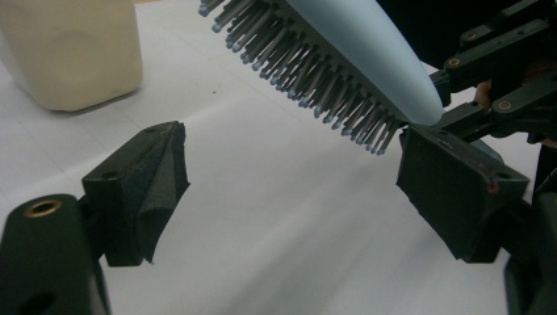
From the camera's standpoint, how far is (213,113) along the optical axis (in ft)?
0.846

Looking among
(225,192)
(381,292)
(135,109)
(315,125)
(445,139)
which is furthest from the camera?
(315,125)

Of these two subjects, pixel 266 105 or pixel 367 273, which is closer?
pixel 367 273

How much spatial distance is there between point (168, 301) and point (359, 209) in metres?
0.144

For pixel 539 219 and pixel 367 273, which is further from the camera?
pixel 367 273

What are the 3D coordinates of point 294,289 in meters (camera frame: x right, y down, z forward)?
(0.010, 0.078, 0.168)

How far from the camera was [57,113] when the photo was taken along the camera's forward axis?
0.715 feet

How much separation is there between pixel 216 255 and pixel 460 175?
0.140 meters

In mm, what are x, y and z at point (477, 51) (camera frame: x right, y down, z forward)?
(110, -58, 155)

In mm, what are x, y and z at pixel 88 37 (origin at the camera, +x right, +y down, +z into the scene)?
(-126, -80, 189)

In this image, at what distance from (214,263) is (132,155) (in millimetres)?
110

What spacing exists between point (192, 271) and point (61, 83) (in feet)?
0.515

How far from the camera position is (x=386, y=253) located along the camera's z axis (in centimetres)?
19.8

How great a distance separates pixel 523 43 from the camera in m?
0.148

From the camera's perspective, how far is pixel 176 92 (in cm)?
26.7

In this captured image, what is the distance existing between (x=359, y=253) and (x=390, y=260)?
2.3 cm

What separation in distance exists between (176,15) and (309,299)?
0.379 meters

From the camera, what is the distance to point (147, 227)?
0.077 metres

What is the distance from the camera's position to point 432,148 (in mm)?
84

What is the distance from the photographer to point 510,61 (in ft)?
0.500

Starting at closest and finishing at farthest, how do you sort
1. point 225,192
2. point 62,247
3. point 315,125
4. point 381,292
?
1. point 62,247
2. point 381,292
3. point 225,192
4. point 315,125

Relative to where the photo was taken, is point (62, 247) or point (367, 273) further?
point (367, 273)

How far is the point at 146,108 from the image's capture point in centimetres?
24.3
